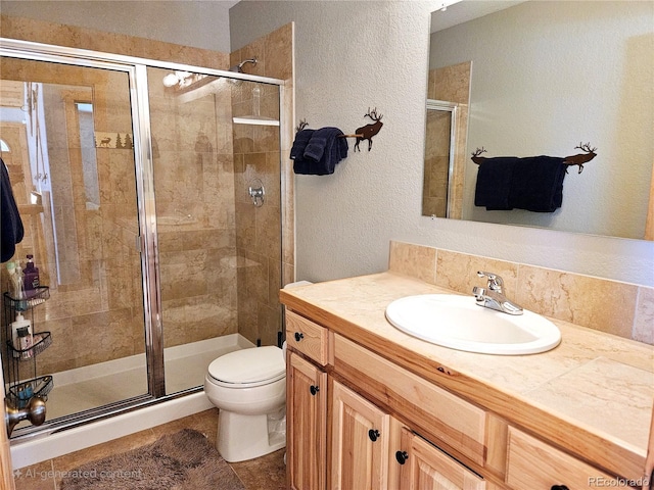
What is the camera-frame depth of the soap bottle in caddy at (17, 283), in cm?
244.1
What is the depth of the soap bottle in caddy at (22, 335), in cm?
245.7
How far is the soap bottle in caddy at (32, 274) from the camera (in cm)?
252.1
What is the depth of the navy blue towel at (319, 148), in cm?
215.8
